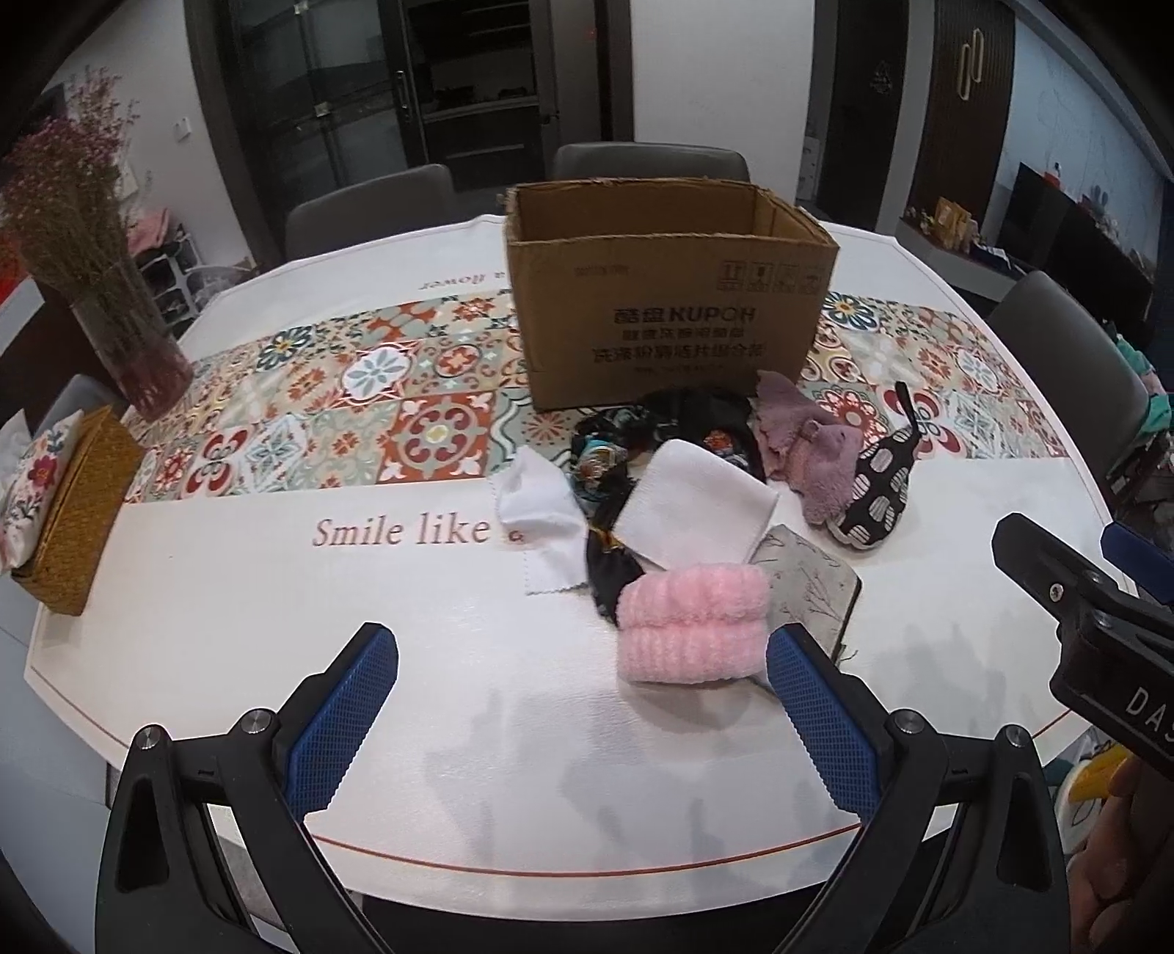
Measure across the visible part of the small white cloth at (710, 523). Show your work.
Real size ≈ 8.4 cm
Edge pixels: (638, 483), (755, 548)
Size in pixels = √((755 − 638)² + (548 − 483)²) = 134 px
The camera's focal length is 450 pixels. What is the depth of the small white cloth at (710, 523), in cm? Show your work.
Depth = focal length × real size ÷ size in pixels = 450 × 8.4 ÷ 134 = 28.2 cm
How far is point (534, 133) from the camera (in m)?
2.472
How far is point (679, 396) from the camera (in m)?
0.305
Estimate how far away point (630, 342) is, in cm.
31.4
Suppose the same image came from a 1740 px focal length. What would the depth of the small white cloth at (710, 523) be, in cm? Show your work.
Depth = focal length × real size ÷ size in pixels = 1740 × 8.4 ÷ 134 = 109.1 cm
